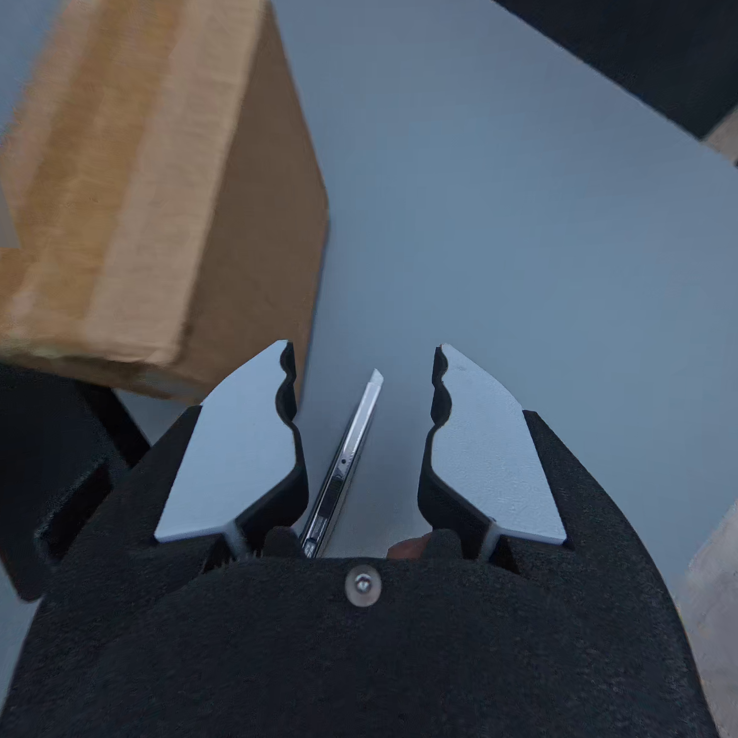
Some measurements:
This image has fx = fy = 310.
**Where along the depth axis is point (728, 403), counting from the camera, in mm? Spell it out.**
Two hundred forty-seven millimetres.

**Distance from camera to point (464, 6): does it exceed 200 millimetres? Yes or no?**
Yes.

**What is the distance between point (123, 39) and point (725, 137), measured point to point, in mm? Spell it out.**
Two thousand one hundred eighty-two millimetres.

**Which is further into the scene, point (725, 137) or point (123, 511)?**
Point (725, 137).

**What's the range from the camera to point (123, 39), in mm? Spell it out.**
One hundred thirty-nine millimetres.

**distance camera point (677, 38)
Measure in mm. Spell it out.**
Three hundred twenty-seven millimetres.

